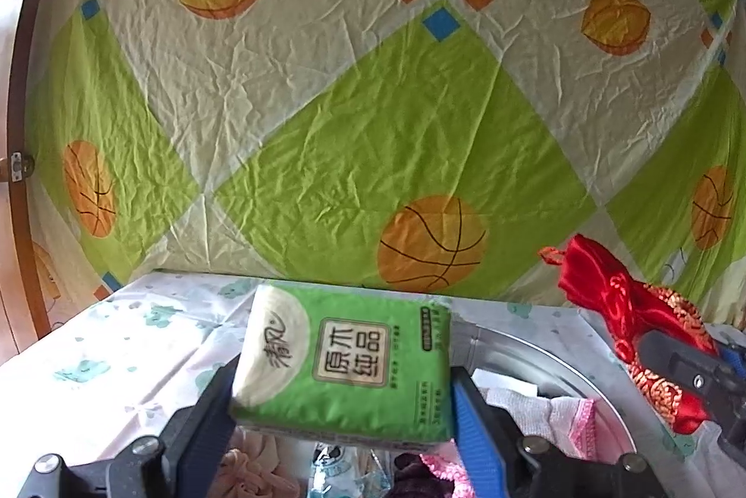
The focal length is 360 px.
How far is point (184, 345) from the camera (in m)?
0.36
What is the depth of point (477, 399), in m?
0.10
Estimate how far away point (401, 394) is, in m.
0.10
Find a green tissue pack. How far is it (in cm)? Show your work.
Position in the image: (336, 365)
Edges: (241, 354), (448, 380)
Apparent size = sqrt((448 - 241)^2 + (380 - 354)^2) = 209 px
Real size ≈ 6.5 cm
Depth = focal length * real size / apparent size = 360 * 6.5 / 209 = 11.2 cm
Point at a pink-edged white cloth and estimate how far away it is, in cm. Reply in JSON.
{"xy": [567, 419], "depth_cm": 18.9}
